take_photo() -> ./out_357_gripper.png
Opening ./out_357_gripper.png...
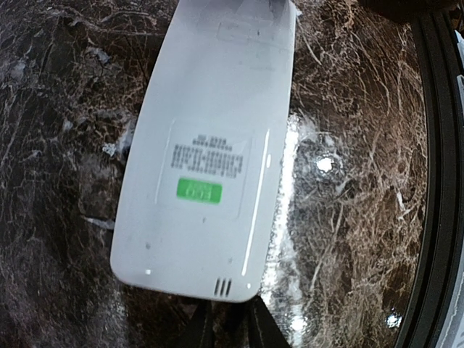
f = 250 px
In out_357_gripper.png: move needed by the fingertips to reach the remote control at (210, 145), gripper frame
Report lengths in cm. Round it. Left 1 cm, then up 6 cm, then forward 2 cm.
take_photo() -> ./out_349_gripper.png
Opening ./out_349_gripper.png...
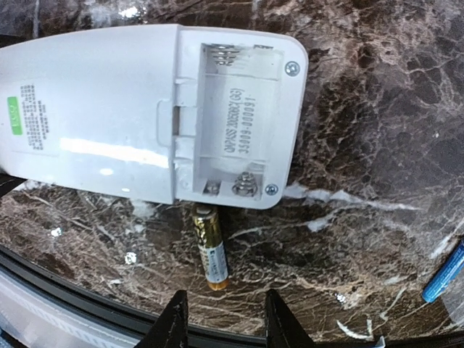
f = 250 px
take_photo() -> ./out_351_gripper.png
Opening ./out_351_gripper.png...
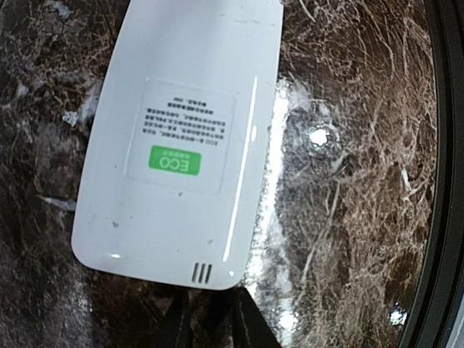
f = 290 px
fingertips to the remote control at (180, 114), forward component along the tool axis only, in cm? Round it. About 2 cm.
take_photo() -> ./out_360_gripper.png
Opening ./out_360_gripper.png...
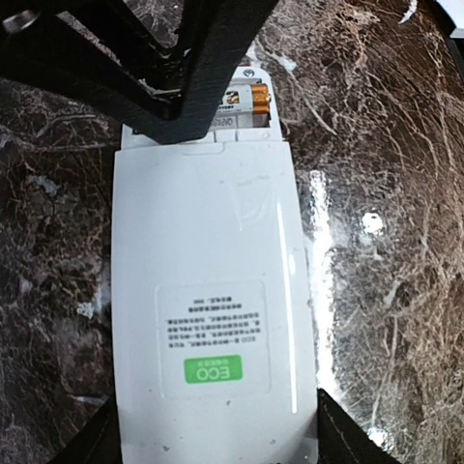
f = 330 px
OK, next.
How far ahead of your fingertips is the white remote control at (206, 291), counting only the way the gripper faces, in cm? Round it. About 1 cm.
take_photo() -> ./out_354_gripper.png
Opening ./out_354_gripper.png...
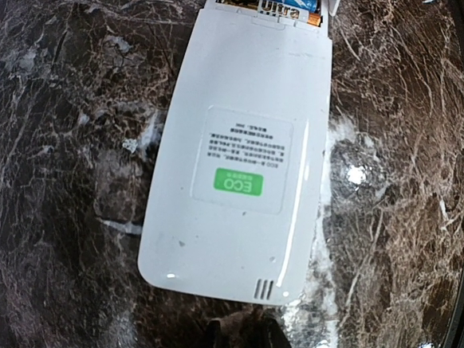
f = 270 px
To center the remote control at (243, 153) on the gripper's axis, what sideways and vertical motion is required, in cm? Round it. Left 0 cm, then up 6 cm.
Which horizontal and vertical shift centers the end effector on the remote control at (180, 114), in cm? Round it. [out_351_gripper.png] Left 1 cm, then up 6 cm.
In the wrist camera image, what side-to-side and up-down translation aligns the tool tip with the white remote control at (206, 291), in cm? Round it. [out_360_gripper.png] Left 0 cm, then up 4 cm.
